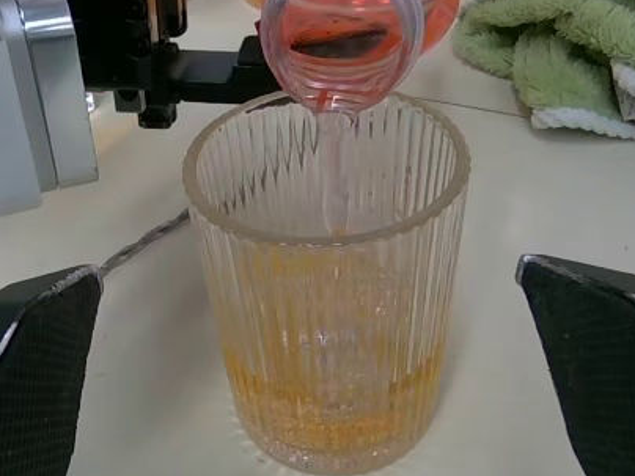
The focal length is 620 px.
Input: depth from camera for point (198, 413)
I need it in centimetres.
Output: 20.4 cm
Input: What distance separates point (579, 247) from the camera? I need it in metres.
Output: 0.255 m
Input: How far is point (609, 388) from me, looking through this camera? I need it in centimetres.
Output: 8.3 cm
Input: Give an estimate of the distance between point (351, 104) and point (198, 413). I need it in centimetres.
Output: 11.3 cm
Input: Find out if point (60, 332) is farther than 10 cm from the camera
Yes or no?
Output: no
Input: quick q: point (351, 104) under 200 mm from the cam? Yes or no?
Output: yes
